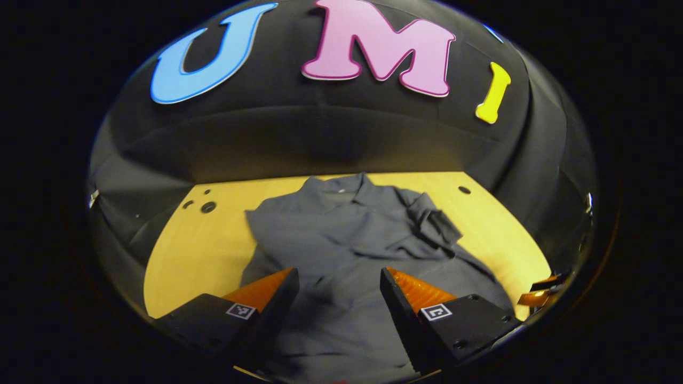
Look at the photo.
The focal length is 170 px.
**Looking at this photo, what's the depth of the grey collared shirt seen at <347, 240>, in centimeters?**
around 33.6 cm

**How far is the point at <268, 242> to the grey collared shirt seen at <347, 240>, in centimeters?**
around 15.9 cm

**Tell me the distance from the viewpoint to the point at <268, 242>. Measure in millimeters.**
around 302 mm

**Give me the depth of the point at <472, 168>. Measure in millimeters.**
around 618 mm

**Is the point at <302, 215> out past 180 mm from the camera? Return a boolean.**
true

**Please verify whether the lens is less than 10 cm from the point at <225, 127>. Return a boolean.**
false

